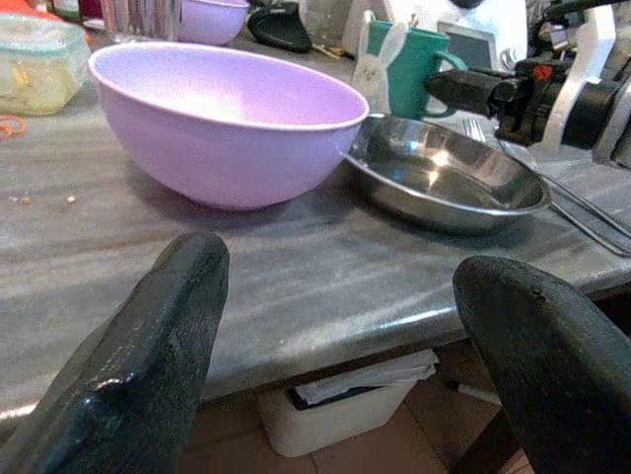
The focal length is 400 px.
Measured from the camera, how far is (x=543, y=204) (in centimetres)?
24.6

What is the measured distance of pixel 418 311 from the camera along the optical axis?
0.186m

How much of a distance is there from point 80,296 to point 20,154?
127 mm

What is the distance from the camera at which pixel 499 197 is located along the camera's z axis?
0.298 m

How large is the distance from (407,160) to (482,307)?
0.241 meters

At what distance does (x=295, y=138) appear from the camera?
6.75 inches

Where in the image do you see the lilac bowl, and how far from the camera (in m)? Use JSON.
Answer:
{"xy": [222, 123], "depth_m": 0.161}

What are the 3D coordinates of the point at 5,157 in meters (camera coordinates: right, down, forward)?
(-0.172, -0.043, 0.219)

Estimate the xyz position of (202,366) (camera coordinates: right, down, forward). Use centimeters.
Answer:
(-2.3, 2.6, 7.9)

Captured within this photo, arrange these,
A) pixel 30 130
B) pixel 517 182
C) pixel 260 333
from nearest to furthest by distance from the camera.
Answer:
1. pixel 260 333
2. pixel 30 130
3. pixel 517 182

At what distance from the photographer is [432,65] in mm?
337

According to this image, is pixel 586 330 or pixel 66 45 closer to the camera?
pixel 586 330

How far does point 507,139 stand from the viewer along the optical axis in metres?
0.310

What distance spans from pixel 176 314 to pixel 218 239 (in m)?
0.033

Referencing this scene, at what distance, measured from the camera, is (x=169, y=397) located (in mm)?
64

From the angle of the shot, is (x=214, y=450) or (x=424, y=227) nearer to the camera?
(x=424, y=227)

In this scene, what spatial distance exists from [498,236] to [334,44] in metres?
0.599

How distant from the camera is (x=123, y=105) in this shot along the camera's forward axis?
0.172 m
